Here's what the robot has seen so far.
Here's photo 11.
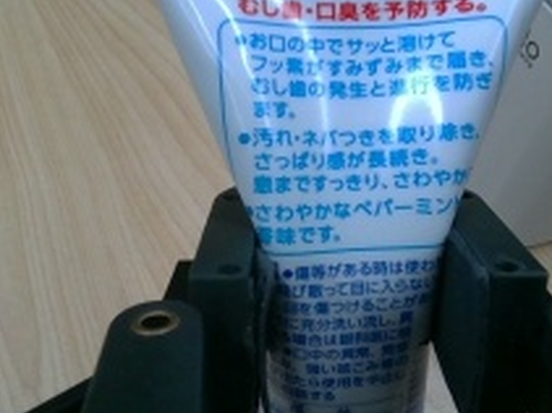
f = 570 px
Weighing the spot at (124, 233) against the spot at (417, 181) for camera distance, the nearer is the spot at (417, 181).
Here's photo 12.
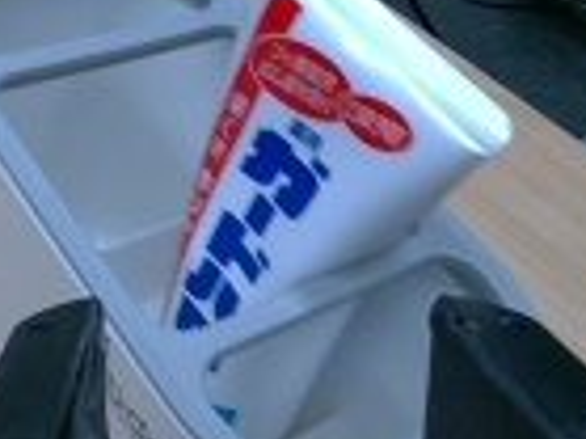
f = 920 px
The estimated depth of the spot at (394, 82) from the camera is 15 cm.
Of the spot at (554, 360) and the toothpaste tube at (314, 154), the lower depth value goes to the spot at (554, 360).
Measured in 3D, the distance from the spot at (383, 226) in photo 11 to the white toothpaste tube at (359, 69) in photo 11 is 2 cm.
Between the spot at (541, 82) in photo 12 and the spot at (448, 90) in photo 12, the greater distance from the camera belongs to the spot at (541, 82) in photo 12.
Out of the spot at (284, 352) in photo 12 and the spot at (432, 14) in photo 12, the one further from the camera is the spot at (432, 14) in photo 12.
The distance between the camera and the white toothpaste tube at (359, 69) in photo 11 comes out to 8 cm.
